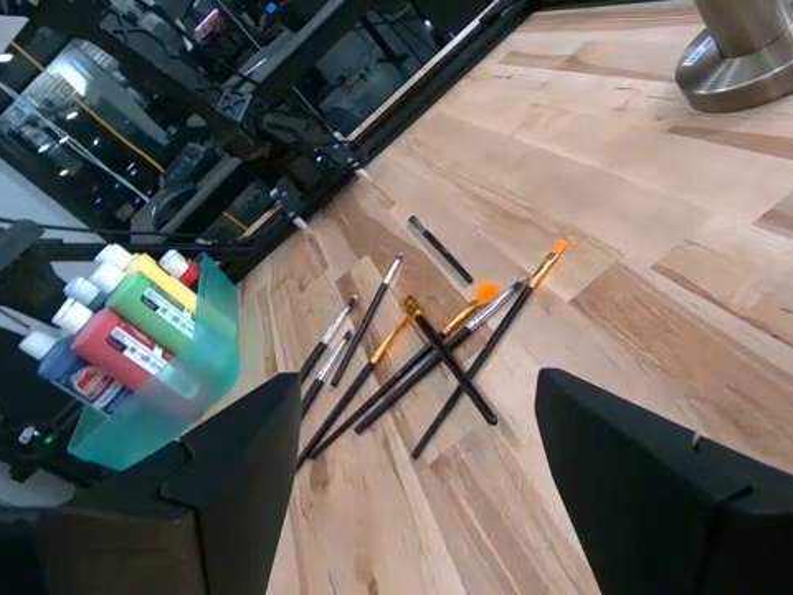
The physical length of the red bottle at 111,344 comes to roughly 10.8 cm.
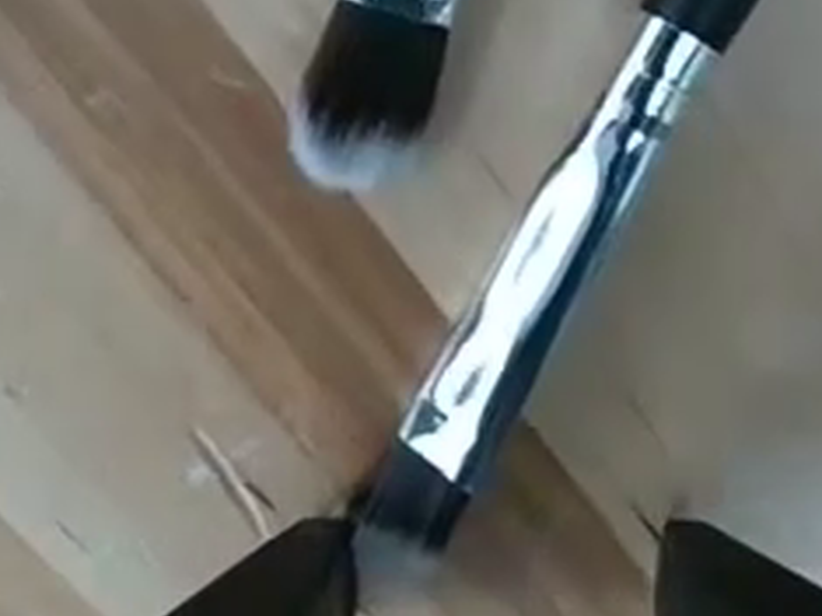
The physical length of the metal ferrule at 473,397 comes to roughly 4.0 cm.
